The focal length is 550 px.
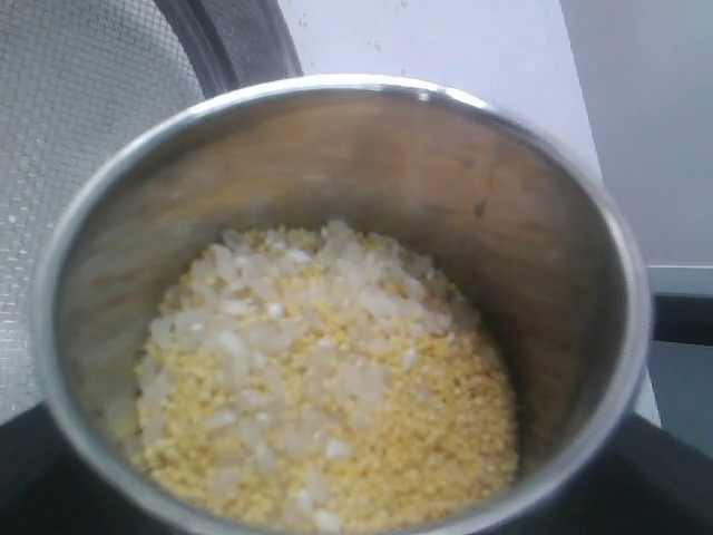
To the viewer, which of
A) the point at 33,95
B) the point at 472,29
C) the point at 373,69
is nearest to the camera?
the point at 33,95

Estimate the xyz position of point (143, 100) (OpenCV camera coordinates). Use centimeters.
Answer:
(-7.9, -5.3, 20.5)

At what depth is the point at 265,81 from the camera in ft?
0.644

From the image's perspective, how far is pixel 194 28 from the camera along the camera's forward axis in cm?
20.8

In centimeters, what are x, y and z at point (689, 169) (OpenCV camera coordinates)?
(52.5, -11.7, 87.3)

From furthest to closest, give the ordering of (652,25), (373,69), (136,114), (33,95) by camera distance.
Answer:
(652,25), (373,69), (136,114), (33,95)

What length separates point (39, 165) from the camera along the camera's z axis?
180 millimetres

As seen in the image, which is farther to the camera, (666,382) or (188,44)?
(666,382)

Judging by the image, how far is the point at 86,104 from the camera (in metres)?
0.191

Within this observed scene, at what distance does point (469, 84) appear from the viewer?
1.213ft

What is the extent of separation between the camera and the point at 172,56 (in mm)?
211

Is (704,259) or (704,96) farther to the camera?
(704,259)

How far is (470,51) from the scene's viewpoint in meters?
0.374

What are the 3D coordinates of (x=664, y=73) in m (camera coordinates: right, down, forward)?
(0.459, -0.254, 0.824)

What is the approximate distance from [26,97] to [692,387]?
0.971 m

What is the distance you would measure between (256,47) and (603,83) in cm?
83.5

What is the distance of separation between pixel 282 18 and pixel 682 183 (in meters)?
0.889

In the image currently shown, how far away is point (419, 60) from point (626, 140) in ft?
2.324

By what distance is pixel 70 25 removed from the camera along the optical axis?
0.187 meters

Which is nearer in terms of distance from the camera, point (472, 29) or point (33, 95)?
point (33, 95)

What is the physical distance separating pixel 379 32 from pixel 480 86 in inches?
4.02

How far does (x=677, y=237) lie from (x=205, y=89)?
0.947 m

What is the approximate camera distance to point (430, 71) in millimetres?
340
